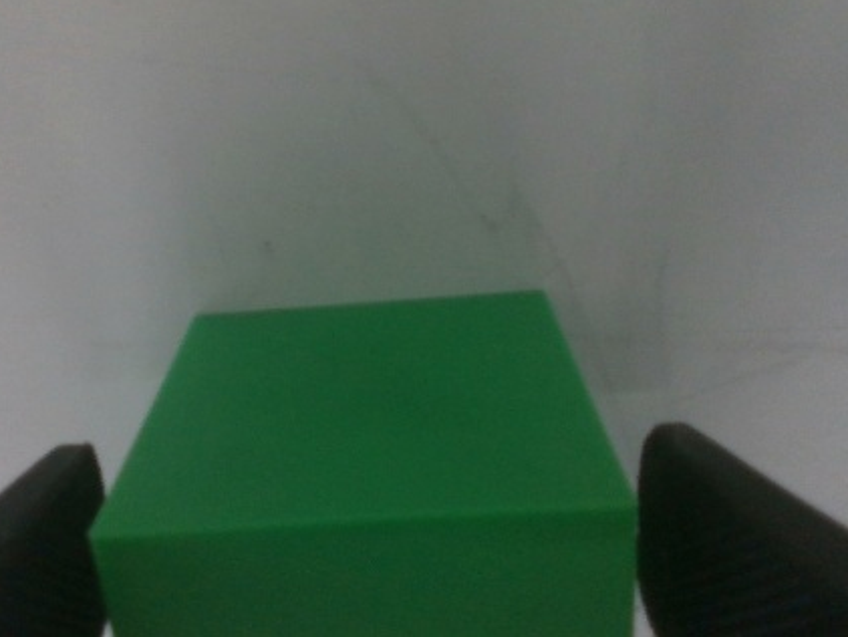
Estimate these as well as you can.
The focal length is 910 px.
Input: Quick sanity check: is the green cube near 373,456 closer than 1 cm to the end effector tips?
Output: no
